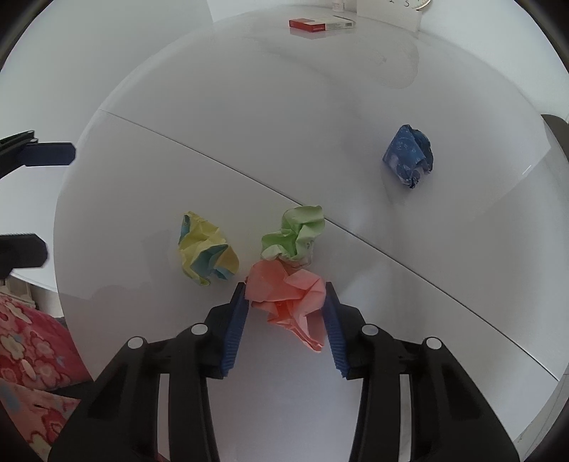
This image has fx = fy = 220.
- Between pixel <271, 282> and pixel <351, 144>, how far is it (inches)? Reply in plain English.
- Close to 5.1 inches.
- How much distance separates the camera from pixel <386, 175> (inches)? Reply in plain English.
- 5.9 inches, roughly.
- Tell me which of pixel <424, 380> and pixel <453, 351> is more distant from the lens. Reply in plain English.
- Looks like pixel <453, 351>.
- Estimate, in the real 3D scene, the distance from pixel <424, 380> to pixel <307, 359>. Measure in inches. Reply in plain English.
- ~2.8 inches
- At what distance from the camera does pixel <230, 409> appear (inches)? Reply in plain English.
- 4.0 inches or so.
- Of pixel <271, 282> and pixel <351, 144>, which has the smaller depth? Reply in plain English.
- Pixel <271, 282>, it seems.
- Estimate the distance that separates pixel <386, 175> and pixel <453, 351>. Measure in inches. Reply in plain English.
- Around 5.5 inches.
